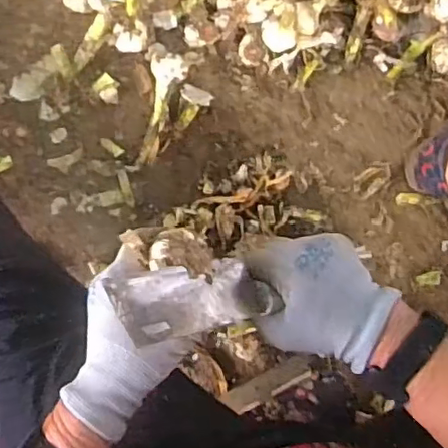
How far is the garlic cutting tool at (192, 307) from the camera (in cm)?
40.4
